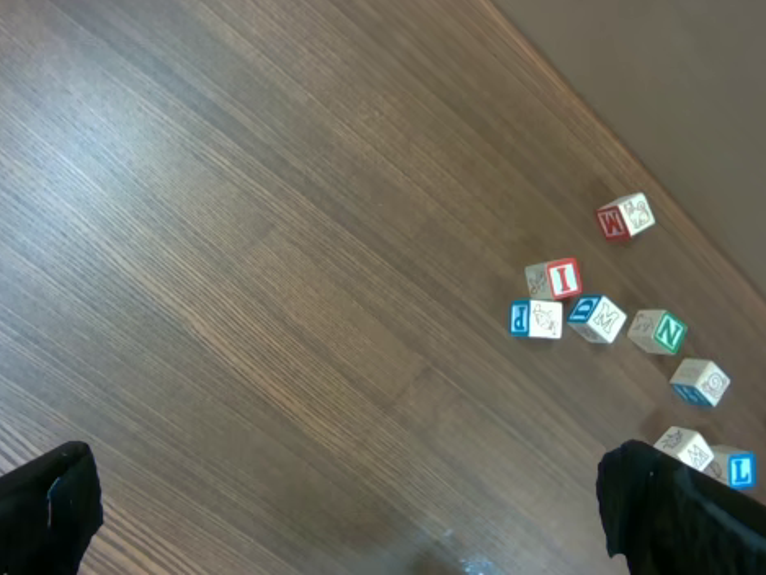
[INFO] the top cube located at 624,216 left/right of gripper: right
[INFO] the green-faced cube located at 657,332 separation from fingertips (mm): 449
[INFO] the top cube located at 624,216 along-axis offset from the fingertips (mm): 368
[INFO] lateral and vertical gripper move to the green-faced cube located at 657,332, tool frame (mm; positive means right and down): (259, 169)
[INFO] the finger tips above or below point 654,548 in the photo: above
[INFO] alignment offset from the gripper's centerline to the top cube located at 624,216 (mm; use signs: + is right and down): (230, 78)
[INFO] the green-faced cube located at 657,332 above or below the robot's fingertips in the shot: above
